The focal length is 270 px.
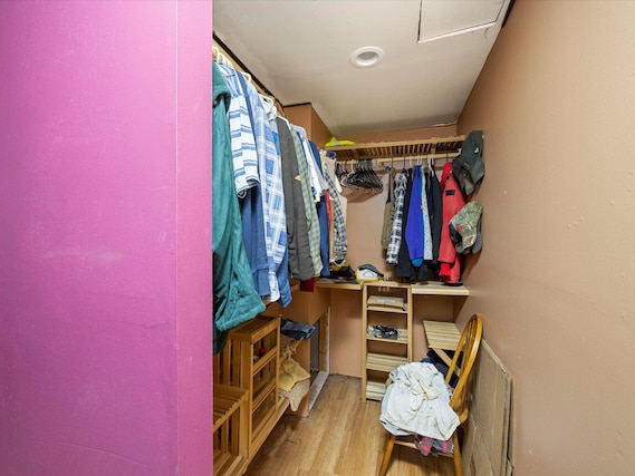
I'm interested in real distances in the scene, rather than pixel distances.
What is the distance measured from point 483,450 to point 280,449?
1.13 meters

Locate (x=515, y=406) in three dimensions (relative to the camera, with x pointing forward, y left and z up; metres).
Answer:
(1.09, -0.78, -0.67)

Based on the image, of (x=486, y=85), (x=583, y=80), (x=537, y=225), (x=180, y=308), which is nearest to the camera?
(x=180, y=308)

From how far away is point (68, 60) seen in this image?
2.07ft

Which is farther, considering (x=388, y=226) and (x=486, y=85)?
(x=388, y=226)

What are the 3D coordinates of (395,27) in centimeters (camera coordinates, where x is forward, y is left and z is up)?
(130, -37, 101)

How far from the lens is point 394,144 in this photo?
6.89 ft

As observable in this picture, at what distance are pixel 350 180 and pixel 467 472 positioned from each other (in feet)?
6.75

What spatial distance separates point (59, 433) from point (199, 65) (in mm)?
949

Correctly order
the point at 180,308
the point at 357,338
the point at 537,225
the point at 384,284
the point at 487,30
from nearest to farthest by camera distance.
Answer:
the point at 180,308
the point at 537,225
the point at 487,30
the point at 384,284
the point at 357,338

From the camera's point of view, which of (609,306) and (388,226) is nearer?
(609,306)

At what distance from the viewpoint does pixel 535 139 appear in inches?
38.9

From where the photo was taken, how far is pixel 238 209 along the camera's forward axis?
76 cm

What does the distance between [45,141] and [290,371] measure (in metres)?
1.64

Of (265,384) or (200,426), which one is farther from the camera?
(265,384)

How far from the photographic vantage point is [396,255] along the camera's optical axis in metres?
2.15

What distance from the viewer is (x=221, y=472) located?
1.07 meters

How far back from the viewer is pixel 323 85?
1812 mm

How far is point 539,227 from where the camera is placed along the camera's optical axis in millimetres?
965

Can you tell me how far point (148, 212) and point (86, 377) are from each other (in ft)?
1.40

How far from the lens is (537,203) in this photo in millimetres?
984

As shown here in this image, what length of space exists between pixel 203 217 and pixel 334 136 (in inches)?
91.9

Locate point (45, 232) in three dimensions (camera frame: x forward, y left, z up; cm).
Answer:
(66, 68, 1)
